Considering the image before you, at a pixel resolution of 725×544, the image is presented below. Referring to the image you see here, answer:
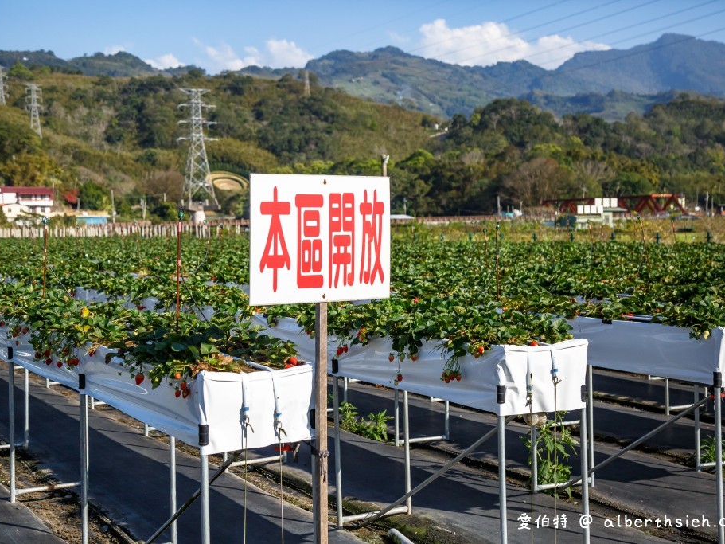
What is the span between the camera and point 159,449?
43.7 feet

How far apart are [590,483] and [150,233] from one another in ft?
216

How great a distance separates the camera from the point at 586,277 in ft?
49.9

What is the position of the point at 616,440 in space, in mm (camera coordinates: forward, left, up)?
(13369, -3983, -2647)

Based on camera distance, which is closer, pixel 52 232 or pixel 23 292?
pixel 23 292

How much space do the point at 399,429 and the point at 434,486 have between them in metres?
2.84

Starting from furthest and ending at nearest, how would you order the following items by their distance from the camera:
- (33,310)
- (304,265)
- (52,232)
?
(52,232) > (33,310) > (304,265)

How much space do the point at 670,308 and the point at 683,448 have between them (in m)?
3.90

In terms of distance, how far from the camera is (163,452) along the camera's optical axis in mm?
13176

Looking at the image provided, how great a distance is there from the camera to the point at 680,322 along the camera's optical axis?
954 centimetres

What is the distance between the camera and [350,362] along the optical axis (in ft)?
32.0

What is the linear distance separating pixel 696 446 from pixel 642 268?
22.4 ft

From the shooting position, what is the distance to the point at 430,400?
16389mm

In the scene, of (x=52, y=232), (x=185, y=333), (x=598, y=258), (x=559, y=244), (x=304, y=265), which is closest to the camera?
(x=304, y=265)

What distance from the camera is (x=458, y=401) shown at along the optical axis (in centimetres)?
831

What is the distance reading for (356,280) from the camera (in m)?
6.09

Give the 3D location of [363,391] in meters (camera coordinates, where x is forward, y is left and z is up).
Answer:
(17.53, -0.02, -2.45)

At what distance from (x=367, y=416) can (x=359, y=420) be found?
1.06 feet

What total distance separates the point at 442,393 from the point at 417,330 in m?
0.69

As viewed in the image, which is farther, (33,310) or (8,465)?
(8,465)

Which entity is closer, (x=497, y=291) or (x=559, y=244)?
(x=497, y=291)

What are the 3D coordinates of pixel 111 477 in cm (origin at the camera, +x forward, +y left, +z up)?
(1193, 351, -287)

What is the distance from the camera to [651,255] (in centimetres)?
2282
